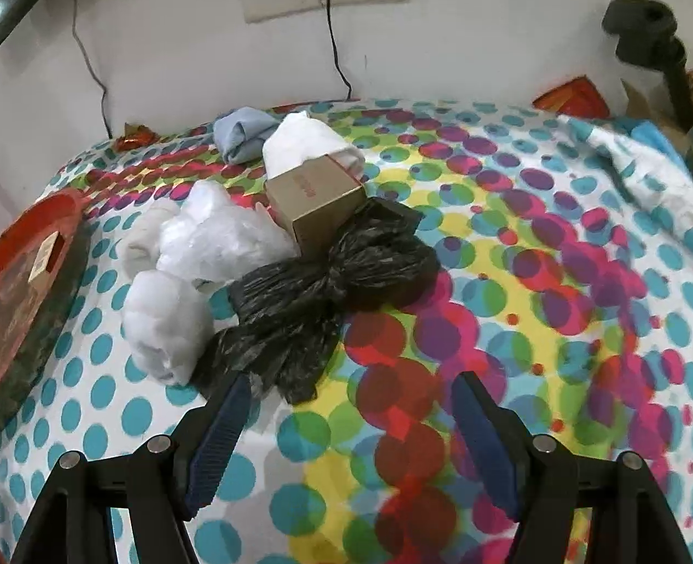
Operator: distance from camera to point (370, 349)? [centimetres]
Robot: about 16.0 cm
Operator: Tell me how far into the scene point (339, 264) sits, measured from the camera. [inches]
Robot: about 6.2 in
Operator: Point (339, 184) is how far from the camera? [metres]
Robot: about 0.171 m
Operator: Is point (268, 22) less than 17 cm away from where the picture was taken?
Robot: no
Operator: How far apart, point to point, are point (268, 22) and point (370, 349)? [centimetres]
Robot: about 33.8 cm
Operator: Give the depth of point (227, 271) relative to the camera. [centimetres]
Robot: about 15.7 cm
